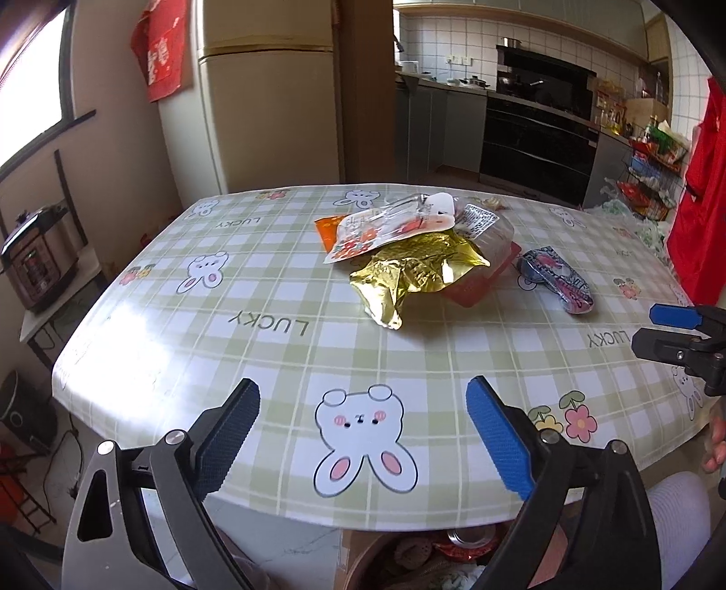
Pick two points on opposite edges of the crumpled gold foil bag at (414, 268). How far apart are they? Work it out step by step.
Real size ≈ 12.3 cm
Edge pixels: (363, 304), (462, 236)
Size in the image = √((462 - 363)² + (304 - 236)²) = 120 px
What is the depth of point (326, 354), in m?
0.256
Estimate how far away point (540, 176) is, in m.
1.688
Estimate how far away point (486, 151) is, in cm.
182.0
